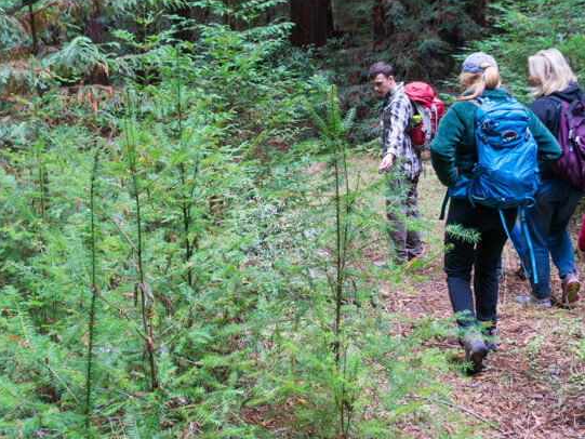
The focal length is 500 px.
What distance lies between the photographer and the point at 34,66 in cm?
492

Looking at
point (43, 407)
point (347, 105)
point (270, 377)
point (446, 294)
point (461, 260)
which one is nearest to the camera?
point (43, 407)

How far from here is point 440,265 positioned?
6.03 m

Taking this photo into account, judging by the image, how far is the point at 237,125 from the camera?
17.9 ft

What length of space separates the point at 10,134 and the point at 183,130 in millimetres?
3053

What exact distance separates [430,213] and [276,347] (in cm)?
517

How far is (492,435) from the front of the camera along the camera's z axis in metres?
2.87

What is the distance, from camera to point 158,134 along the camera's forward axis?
2.30 meters

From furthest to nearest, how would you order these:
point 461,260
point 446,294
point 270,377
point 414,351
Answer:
point 446,294
point 461,260
point 414,351
point 270,377

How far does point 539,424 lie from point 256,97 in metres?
4.18

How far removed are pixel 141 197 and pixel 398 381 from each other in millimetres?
1362

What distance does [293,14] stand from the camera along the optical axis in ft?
56.3

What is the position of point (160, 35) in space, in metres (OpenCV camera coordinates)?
(-1.32, -1.86, 5.17)

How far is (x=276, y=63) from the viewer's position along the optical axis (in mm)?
16090

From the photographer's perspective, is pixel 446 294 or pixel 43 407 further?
pixel 446 294

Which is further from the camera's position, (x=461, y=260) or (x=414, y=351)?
(x=461, y=260)

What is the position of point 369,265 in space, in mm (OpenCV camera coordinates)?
(341, 202, 2187)

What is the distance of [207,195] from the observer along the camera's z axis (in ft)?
7.74

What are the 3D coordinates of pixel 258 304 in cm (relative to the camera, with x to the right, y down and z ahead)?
(-14, 37, 219)

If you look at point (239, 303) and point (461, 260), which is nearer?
point (239, 303)

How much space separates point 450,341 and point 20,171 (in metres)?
3.72

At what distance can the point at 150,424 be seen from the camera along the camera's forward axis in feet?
5.75

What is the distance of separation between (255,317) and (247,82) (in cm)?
387
